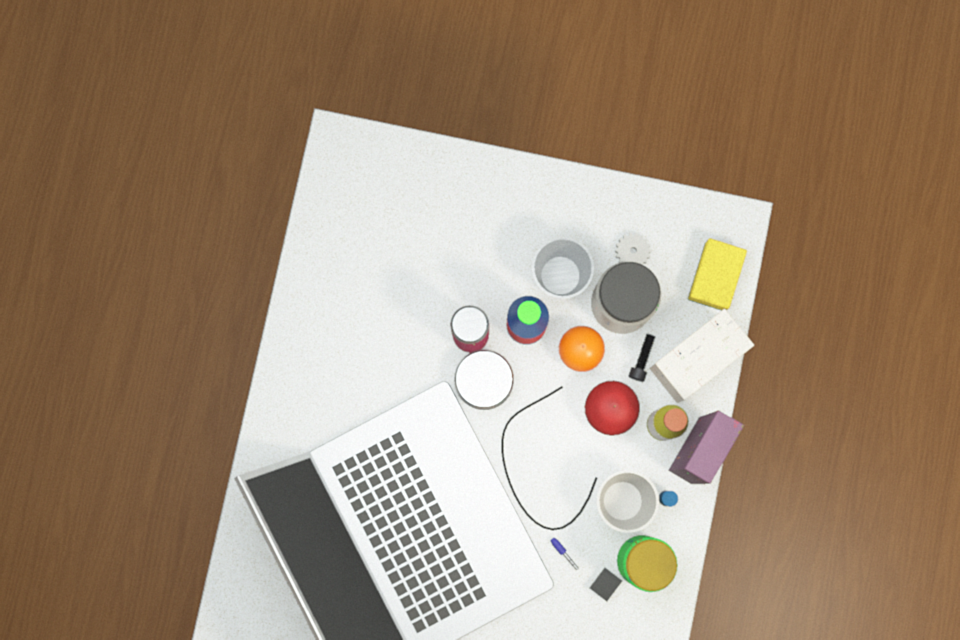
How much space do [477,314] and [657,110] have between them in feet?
3.741

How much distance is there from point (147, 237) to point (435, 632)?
4.081 ft

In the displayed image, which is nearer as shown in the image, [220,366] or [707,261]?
[707,261]

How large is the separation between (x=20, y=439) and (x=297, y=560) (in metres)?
1.204

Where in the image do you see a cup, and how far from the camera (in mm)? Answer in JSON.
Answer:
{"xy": [627, 501], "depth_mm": 2068}

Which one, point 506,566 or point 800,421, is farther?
point 800,421

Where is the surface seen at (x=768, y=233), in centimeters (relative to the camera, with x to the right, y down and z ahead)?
(58.1, -17.4, 293.4)

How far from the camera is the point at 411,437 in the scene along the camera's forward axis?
2.073m

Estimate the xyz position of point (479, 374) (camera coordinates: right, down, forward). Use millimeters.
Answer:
(-1, 77, 2059)

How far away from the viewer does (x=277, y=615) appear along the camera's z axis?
205.6cm

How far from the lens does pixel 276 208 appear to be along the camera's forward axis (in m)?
2.946

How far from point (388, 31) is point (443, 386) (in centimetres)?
114.6

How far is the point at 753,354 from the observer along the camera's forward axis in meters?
2.906

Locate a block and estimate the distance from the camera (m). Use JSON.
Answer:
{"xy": [605, 584], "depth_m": 2.043}

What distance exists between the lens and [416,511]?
6.760 feet

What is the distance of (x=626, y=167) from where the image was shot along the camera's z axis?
9.685 ft

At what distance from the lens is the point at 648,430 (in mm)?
2074

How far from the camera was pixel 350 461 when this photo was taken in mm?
2068

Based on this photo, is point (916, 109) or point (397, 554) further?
point (916, 109)
